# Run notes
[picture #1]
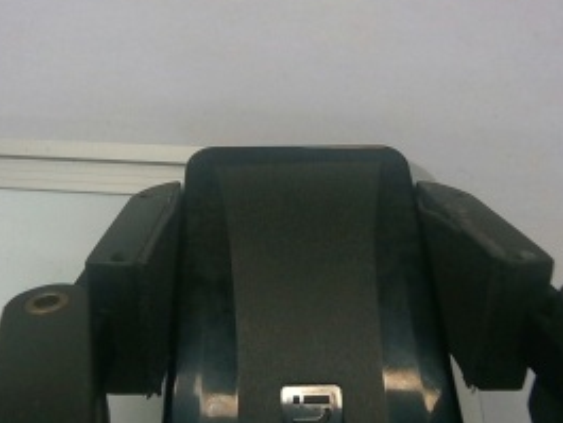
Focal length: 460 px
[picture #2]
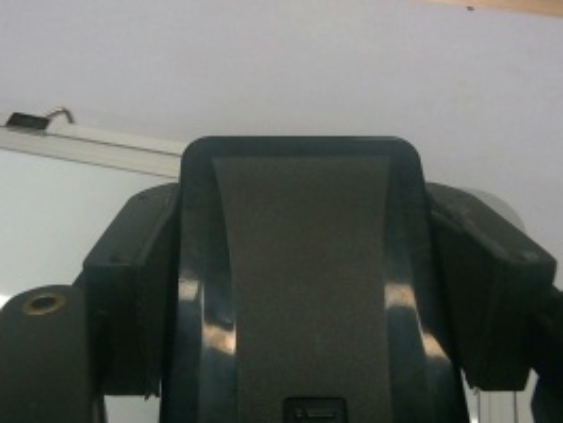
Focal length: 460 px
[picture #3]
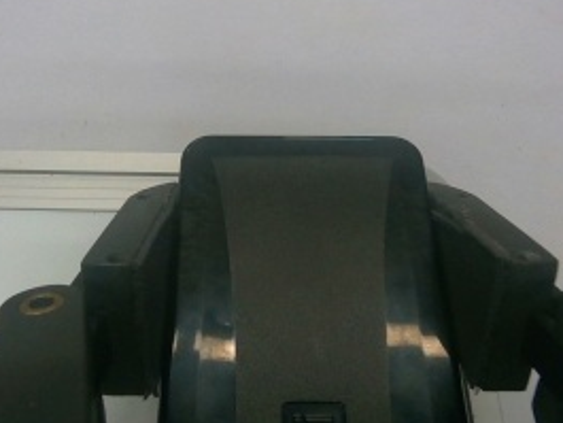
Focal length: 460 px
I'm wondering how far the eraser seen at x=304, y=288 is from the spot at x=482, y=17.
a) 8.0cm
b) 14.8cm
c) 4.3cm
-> b
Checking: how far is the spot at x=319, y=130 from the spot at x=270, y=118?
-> 1.6cm
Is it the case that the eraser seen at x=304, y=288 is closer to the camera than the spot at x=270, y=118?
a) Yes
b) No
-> a
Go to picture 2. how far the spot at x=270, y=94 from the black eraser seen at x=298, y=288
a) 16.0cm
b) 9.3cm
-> a
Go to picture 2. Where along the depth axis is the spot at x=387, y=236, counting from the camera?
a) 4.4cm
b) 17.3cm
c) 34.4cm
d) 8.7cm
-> d
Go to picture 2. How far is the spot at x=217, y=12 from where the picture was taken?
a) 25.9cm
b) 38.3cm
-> a
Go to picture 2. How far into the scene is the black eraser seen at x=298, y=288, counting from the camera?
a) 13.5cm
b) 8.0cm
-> b
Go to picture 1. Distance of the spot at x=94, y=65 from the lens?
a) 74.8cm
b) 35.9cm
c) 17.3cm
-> c
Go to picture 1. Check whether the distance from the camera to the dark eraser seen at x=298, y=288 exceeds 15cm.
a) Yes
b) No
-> b
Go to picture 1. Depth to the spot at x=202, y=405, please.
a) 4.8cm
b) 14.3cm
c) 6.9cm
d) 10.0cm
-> c
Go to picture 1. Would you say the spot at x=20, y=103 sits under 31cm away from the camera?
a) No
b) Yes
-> b
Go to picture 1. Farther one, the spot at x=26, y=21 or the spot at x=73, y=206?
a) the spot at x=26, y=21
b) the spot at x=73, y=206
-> a
